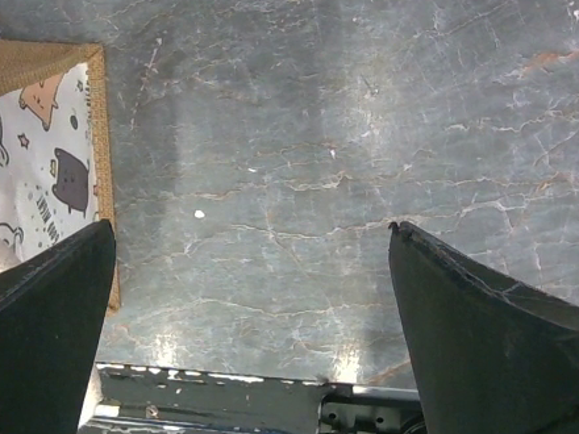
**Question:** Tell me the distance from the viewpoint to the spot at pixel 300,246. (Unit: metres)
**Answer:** 0.398 m

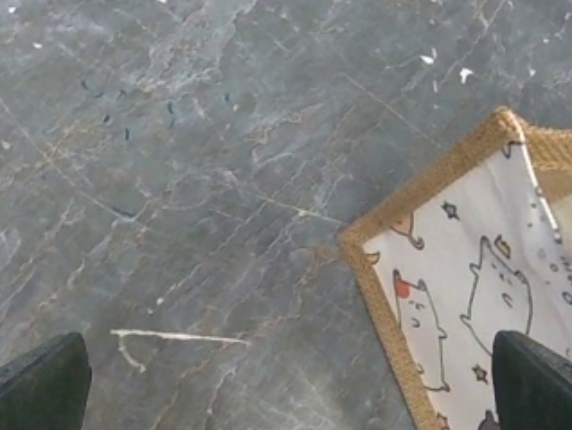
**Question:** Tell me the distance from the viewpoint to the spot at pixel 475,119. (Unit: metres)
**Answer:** 0.419 m

